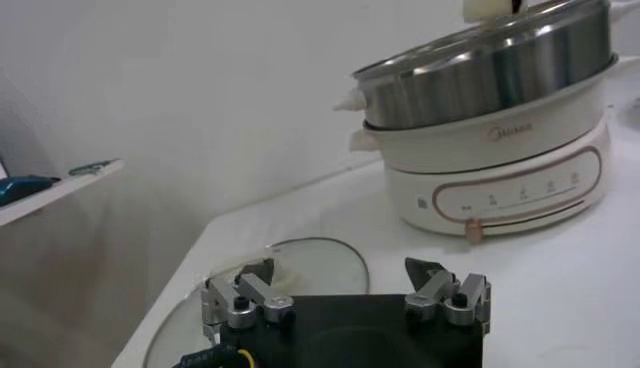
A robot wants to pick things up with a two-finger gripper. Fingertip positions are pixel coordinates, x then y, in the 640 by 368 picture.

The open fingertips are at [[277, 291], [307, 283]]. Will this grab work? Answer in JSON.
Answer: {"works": true}

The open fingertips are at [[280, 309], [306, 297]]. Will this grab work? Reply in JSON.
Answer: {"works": false, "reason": "misses"}

